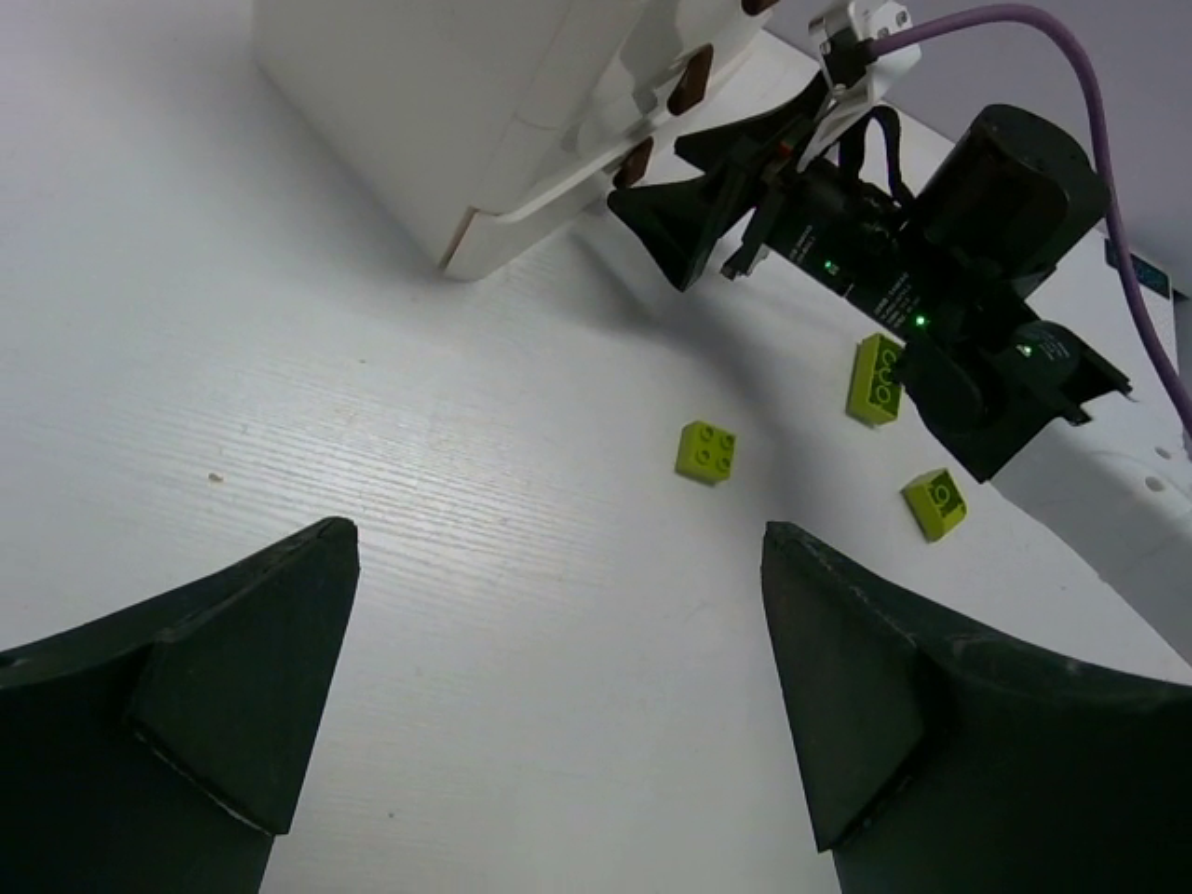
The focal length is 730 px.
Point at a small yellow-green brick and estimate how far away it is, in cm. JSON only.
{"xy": [876, 395], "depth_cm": 55.4}
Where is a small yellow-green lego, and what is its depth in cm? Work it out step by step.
Position in the image: (934, 494)
Opposite edges: (922, 475), (951, 530)
Size in the image = sqrt((951 - 922)^2 + (530 - 475)^2) = 62 px
Real size ≈ 4.8 cm
Depth = focal length * real size / size in the image = 730 * 4.8 / 62 = 56.5 cm
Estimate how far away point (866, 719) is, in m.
0.093
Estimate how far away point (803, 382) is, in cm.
55.4
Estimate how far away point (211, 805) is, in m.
0.093
